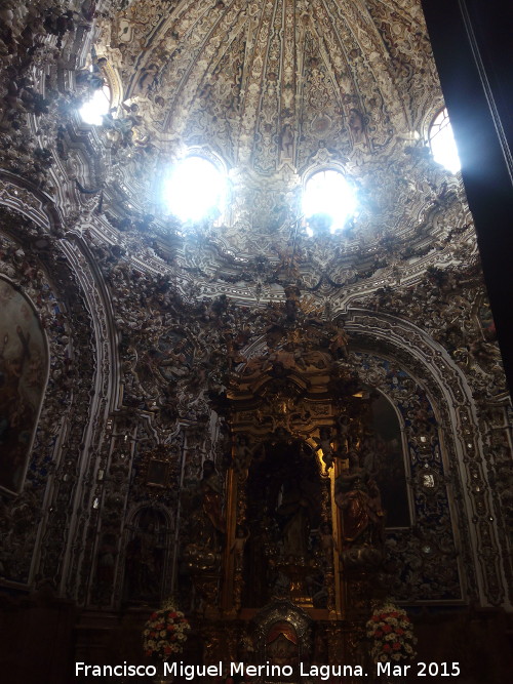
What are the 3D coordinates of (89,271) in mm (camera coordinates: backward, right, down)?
(-11516, -3562, -1512)

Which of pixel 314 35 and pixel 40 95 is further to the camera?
pixel 314 35

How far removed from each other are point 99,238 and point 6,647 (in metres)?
7.75

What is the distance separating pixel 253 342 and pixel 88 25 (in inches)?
301

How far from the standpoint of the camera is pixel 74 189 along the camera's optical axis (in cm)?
1132

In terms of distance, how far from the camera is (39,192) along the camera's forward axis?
10281 mm

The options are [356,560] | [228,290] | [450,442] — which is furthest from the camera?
[228,290]

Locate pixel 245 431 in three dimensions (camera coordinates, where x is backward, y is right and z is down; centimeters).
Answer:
(-927, -19, 153)

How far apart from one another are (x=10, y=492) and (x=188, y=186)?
30.8ft

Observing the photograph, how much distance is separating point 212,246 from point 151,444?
17.5 ft

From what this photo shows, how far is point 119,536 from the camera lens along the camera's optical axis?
10047 mm

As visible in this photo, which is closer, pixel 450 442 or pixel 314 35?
pixel 450 442

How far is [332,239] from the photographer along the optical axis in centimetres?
1407

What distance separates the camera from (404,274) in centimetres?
1297

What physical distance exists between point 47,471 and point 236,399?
375 centimetres

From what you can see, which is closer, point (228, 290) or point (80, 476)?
point (80, 476)

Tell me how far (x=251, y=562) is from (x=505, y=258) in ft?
26.2

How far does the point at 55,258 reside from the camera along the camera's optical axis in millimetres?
10898

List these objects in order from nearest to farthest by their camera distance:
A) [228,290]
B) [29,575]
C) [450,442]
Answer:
[29,575] < [450,442] < [228,290]

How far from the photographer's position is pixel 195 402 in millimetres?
12117

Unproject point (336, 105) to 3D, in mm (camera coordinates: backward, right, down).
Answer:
(-16109, 2376, -7083)

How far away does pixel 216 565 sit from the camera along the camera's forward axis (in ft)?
26.1

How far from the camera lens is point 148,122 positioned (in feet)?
47.0
